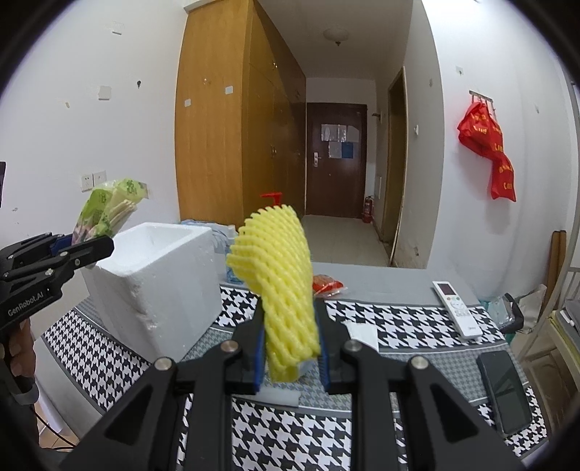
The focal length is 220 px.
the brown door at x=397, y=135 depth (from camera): 222.7 cm
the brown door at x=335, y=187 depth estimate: 375.3 cm
